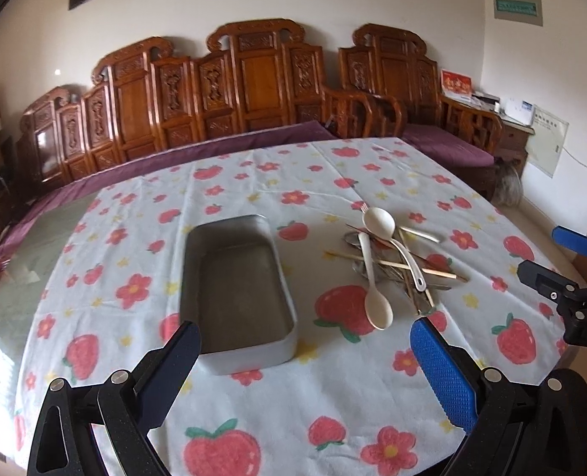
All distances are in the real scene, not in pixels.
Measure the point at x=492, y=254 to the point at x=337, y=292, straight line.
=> A straight line from the point at x=492, y=254 to the point at x=337, y=292 would be 29.5 cm long.
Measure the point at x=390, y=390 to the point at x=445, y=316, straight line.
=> A straight line from the point at x=390, y=390 to the point at x=445, y=316 would be 12.6 cm long.
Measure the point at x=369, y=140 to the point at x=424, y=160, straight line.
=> A straight line from the point at x=369, y=140 to the point at x=424, y=160 would be 19.6 cm long.
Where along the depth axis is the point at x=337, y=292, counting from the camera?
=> Measured from the camera, the point at x=337, y=292 is 32.4 cm away.
